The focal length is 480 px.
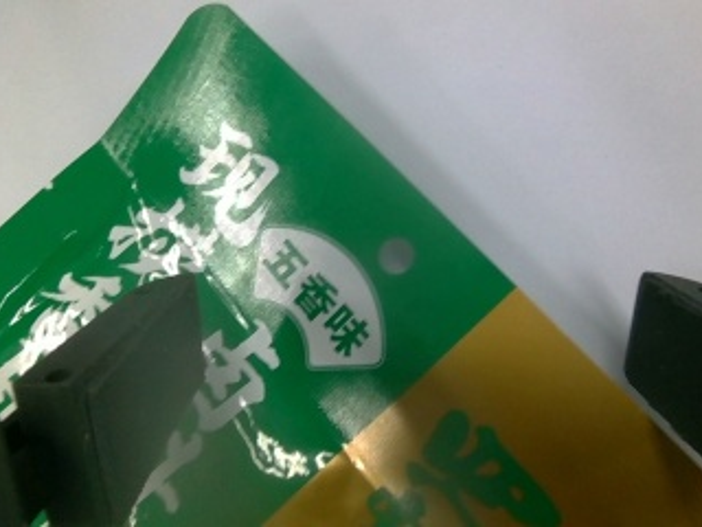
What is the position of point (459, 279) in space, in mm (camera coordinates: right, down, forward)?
(24, 4, 102)

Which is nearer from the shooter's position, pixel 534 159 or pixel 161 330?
pixel 161 330

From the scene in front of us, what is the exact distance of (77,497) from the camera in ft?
0.203

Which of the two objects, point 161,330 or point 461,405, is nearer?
point 161,330

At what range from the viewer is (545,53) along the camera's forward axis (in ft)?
0.407

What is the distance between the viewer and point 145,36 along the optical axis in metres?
0.150

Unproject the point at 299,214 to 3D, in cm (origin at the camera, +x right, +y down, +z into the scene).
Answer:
(-1.2, -1.2, 11.4)

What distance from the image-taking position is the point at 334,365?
107mm

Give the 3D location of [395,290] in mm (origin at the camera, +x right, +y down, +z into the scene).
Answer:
(10, 6, 105)

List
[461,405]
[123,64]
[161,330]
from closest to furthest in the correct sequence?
[161,330], [461,405], [123,64]

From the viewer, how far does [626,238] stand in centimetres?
11.1

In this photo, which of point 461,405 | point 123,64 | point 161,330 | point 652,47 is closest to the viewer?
point 161,330

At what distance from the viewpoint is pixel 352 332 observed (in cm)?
10.6

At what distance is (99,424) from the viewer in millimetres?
62

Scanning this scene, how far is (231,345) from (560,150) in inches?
3.71

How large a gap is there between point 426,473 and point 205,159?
0.091 metres

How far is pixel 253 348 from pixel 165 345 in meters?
0.035

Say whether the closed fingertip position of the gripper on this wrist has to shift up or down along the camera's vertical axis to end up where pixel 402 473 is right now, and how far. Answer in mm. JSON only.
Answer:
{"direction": "down", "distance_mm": 38}

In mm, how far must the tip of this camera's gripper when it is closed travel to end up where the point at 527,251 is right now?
31

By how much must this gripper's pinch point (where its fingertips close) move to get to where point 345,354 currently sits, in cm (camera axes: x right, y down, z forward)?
(-1.4, 1.4, -0.6)

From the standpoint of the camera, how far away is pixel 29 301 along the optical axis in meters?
0.124

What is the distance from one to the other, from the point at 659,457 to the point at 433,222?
0.206 ft

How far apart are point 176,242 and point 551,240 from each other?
9.3cm

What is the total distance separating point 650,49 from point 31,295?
0.170m

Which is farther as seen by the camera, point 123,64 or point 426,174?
point 123,64

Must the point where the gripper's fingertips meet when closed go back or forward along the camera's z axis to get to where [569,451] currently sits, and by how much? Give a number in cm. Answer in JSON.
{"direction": "back", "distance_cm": 2.0}

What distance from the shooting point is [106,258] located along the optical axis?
123mm
